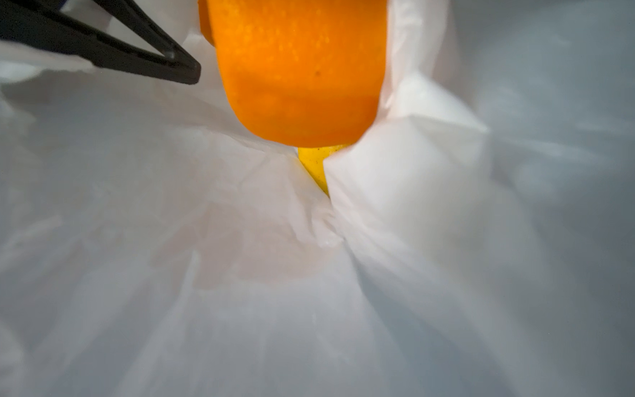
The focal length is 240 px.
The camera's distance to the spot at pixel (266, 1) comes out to 65 millimeters.
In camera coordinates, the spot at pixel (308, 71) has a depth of 56 millimeters.
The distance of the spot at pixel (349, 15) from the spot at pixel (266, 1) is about 24 millimeters.
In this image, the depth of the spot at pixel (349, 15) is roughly 66 millimeters.
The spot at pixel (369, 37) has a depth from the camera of 60 millimeters.
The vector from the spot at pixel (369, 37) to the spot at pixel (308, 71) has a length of 19 millimeters.
